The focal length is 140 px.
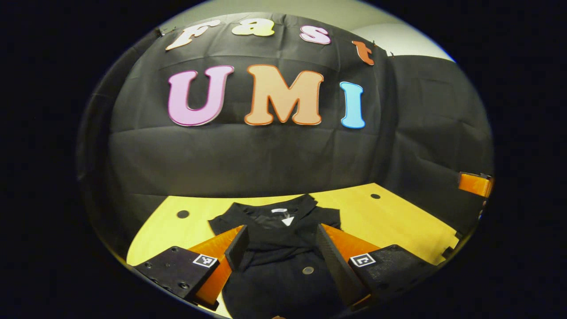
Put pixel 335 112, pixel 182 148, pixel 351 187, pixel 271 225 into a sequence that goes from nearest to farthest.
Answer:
pixel 271 225 < pixel 182 148 < pixel 335 112 < pixel 351 187

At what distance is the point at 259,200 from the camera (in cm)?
54.4

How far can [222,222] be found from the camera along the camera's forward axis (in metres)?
0.35

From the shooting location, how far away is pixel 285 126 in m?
0.53

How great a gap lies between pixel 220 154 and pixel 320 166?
43.6 cm

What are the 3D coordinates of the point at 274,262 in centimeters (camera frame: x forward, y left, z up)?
(21.4, 1.8, -23.3)

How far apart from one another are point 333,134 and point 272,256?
0.56 m

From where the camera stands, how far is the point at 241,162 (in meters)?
0.55

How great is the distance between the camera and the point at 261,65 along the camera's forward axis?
0.44 m

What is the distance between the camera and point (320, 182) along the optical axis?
657 millimetres

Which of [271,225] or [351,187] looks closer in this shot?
[271,225]

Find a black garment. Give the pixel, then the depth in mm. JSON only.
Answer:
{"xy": [284, 265], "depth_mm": 205}

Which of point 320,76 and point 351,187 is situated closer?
point 320,76

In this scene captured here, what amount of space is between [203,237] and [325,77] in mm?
812

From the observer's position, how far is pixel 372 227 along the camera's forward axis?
32.6 cm

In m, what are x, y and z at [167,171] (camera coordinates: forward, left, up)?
(0.466, 0.516, -0.051)

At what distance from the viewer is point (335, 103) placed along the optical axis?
54.4 centimetres

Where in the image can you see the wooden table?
(398, 221)

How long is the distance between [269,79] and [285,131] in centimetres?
25.2

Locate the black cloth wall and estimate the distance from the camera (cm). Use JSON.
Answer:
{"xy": [265, 155], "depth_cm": 56.0}
